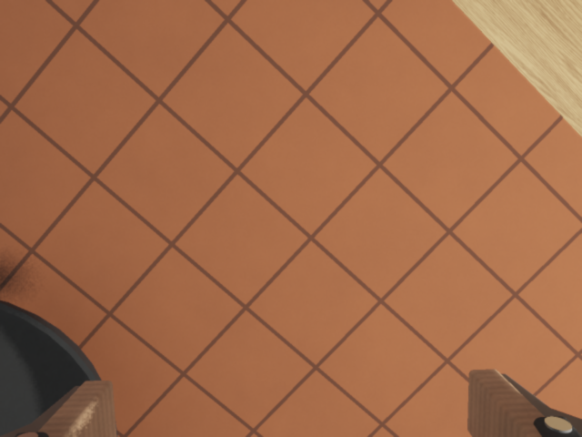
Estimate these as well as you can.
**Ranking pixel (361,2) and pixel (128,420) by distance from the camera, which comes out farther?**
pixel (128,420)

**What's the camera depth reading for pixel (217,308)?**
0.250 m

**I'm checking: pixel (423,127) further than 0.1 m from the camera? Reply YES or NO.**
YES

